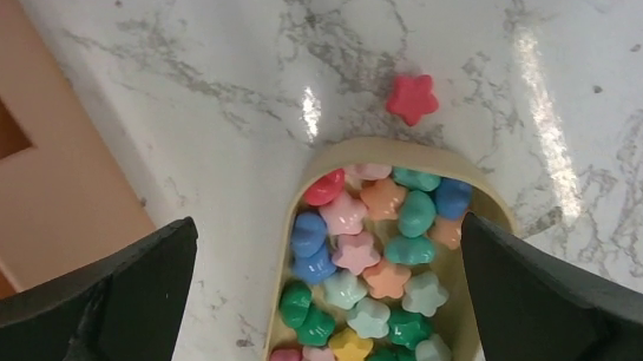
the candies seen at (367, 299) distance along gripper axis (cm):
2.4
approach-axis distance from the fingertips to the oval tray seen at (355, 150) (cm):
5.3
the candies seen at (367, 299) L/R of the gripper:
right
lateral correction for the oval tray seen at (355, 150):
right
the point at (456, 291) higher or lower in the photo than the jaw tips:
lower
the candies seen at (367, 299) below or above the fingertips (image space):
below
